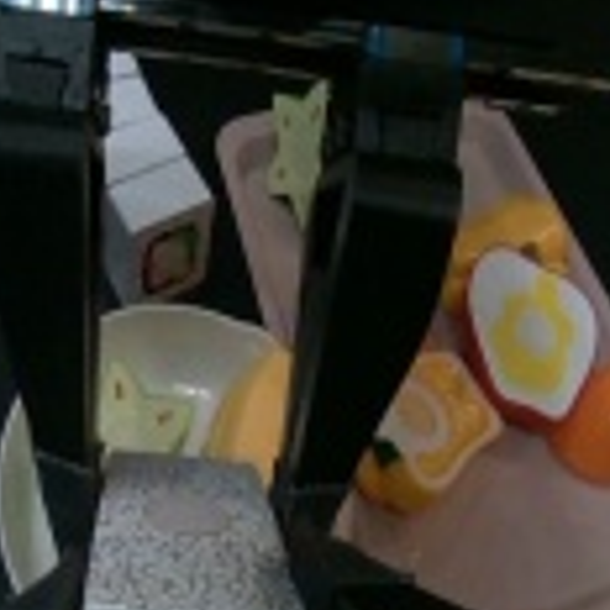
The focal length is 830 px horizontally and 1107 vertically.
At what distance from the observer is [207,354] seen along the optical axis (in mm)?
332

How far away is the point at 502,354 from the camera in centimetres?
37.8

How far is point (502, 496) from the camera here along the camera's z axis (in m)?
0.361

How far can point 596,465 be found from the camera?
372mm

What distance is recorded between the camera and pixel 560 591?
1.124 feet

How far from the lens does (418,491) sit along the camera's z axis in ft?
1.081
